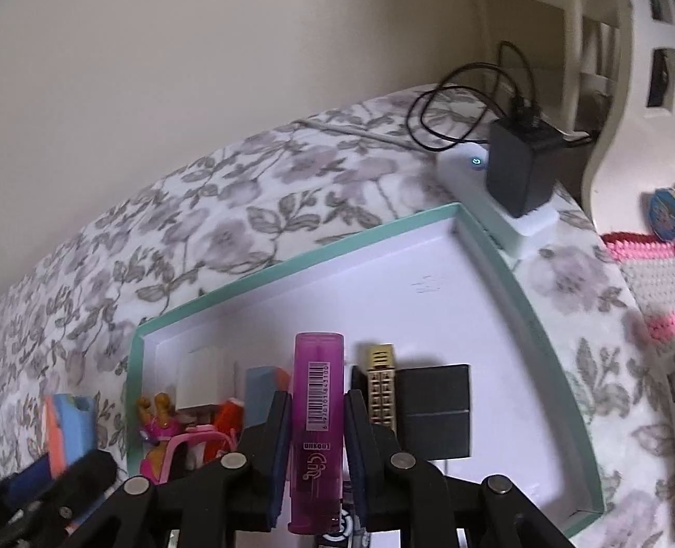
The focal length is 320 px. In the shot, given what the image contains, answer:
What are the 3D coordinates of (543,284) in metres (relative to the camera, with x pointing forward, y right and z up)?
(0.203, 0.154, -0.002)

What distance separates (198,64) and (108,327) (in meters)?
0.37

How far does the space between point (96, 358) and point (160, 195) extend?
0.843ft

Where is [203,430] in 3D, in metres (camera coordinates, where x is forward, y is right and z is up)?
(0.159, -0.078, -0.090)

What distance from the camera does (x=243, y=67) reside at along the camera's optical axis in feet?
1.23

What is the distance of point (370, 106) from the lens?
40.0cm

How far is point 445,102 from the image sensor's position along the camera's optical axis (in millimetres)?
371

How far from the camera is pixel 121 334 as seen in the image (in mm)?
280

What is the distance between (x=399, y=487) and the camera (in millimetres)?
67

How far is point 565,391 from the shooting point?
0.14m

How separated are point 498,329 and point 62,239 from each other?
2.465 ft

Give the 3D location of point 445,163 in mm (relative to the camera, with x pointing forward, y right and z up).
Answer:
(262, 96, 99)

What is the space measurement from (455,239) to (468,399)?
0.437 feet

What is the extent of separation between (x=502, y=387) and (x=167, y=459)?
20.9 cm

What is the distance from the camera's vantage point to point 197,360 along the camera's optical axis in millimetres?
205

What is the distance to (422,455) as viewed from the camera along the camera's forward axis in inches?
5.50

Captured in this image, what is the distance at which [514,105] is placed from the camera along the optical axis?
0.16m

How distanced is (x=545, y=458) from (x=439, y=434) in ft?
0.26

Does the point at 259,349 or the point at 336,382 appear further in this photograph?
the point at 259,349

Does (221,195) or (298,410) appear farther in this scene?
(221,195)

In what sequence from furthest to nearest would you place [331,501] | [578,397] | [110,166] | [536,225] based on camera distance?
1. [110,166]
2. [536,225]
3. [578,397]
4. [331,501]

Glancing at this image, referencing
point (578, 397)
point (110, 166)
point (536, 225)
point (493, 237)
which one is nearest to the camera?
point (578, 397)

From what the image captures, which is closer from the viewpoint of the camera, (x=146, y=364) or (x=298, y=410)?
(x=298, y=410)
